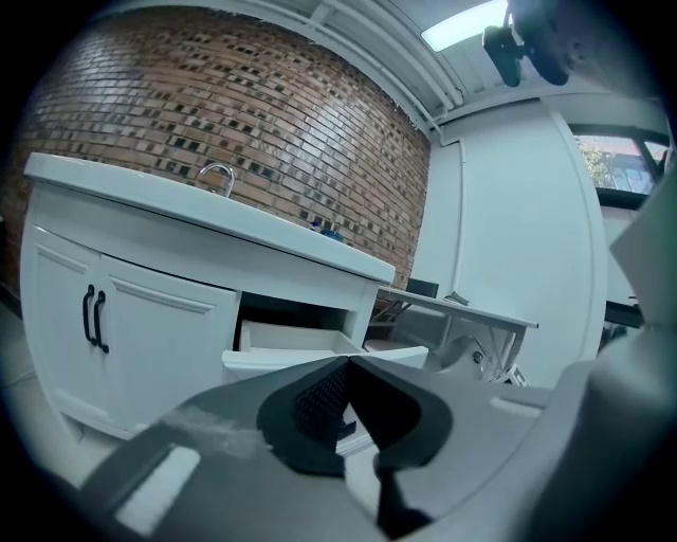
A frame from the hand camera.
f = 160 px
- distance from camera to the point at (253, 204)?
A: 64.7 cm B: 129.8 cm
- A
- Does the point at (468, 369) or the point at (388, 175) sit farther from the camera?
A: the point at (468, 369) B: the point at (388, 175)
- B
- Pick the farther one: the point at (209, 337) or the point at (215, 156).
A: the point at (215, 156) B: the point at (209, 337)
- A
